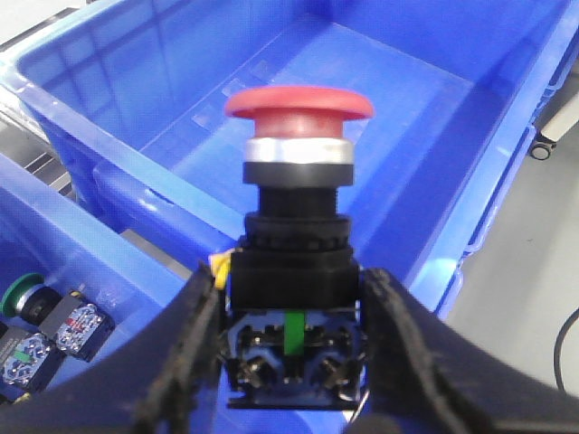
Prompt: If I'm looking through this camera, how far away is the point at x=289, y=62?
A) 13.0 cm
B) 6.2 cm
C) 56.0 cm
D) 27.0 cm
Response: C)

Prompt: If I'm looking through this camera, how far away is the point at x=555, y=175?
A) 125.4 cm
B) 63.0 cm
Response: A)

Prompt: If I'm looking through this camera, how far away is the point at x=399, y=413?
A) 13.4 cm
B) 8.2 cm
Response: B)

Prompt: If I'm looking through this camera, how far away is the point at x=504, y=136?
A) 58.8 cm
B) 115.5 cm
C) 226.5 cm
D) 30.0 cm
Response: D)

